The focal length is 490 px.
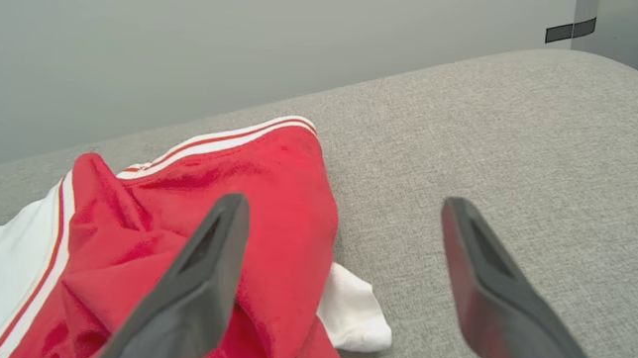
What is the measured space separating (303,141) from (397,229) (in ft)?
0.235

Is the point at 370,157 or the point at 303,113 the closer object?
the point at 370,157

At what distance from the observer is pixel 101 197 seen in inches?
11.05

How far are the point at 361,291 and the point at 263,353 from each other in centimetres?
6.0

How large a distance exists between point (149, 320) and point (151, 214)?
198mm

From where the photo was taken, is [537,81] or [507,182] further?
[537,81]

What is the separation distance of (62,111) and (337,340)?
0.573 metres

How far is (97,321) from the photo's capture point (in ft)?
0.579

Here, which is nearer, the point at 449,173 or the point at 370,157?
the point at 449,173

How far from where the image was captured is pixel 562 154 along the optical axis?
291 millimetres

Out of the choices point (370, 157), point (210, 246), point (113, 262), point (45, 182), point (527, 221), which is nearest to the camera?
point (210, 246)

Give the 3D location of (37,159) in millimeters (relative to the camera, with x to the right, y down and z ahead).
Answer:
(-240, -16, 415)

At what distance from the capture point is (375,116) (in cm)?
36.8

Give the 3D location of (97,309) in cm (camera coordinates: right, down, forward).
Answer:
(-7.7, 4.5, 17.1)

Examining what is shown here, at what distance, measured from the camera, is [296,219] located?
20.8 cm

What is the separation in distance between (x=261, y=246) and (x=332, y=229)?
0.140ft

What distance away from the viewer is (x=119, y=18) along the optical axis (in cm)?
56.6

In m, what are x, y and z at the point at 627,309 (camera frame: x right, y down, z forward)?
(0.129, 0.055, 0.201)

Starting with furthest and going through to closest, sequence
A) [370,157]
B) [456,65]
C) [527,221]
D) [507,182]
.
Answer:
[456,65] → [370,157] → [507,182] → [527,221]

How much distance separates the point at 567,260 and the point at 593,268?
0.011m

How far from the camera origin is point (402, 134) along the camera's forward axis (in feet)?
1.104

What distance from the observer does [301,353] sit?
0.155 metres

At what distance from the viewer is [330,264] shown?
20.1 centimetres
